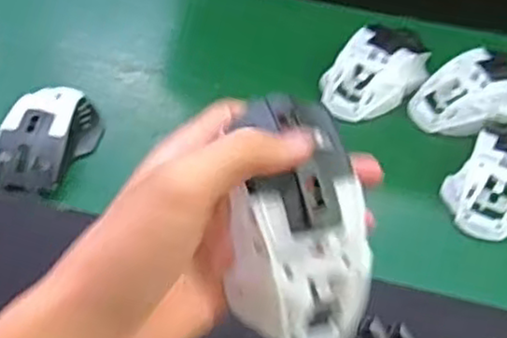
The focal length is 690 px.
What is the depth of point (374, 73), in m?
0.581
